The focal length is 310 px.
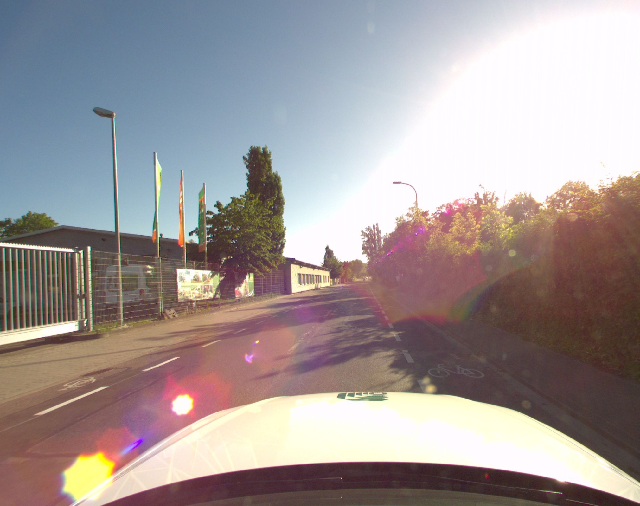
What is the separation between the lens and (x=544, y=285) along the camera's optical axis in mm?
6286

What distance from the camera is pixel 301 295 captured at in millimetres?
32095

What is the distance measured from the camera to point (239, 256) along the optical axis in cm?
2048

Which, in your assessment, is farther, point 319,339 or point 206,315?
point 206,315

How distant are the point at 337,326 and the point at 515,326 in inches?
200

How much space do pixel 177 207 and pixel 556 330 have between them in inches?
676

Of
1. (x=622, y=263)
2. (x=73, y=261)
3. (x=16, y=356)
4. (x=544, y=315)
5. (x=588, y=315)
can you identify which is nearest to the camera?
(x=622, y=263)

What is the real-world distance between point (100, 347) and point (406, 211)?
22786mm

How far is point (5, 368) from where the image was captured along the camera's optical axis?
22.0 feet

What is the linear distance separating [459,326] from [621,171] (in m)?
5.15

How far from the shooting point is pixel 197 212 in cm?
1815

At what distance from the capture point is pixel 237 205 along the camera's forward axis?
20.4m

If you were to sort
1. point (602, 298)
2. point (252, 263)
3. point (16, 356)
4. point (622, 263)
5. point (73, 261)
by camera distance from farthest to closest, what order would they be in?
point (252, 263) → point (73, 261) → point (16, 356) → point (602, 298) → point (622, 263)

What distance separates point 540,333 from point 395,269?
1480 inches

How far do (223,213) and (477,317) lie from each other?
1668cm

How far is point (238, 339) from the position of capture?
336 inches

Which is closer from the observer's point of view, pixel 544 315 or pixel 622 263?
pixel 622 263

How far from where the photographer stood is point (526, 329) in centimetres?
682

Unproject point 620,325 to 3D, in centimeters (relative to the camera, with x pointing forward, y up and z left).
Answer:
(431, -115, -484)

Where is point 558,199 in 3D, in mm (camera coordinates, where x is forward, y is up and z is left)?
(46381, 8597, -39049)

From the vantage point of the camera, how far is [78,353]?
26.0 feet

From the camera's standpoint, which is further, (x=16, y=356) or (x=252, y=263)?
(x=252, y=263)

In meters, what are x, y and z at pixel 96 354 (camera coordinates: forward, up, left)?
(7.90, -2.42, 5.25)
